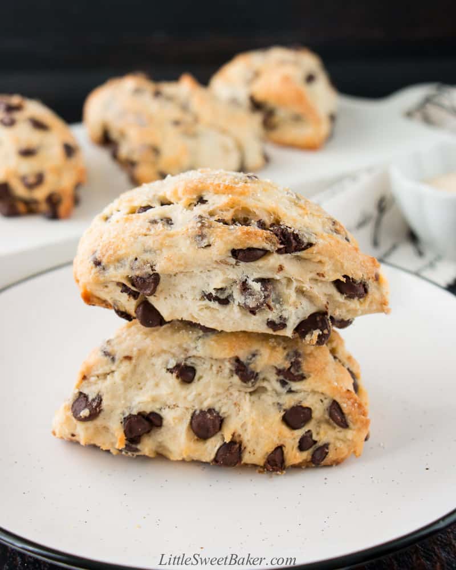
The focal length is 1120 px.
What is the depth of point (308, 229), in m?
0.350
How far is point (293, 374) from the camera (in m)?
0.365
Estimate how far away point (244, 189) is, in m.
0.356
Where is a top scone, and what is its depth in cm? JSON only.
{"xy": [227, 259], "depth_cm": 34.1}
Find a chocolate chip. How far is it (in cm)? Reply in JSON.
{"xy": [289, 240], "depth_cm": 34.4}
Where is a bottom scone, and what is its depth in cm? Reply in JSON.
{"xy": [219, 398], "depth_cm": 36.6}
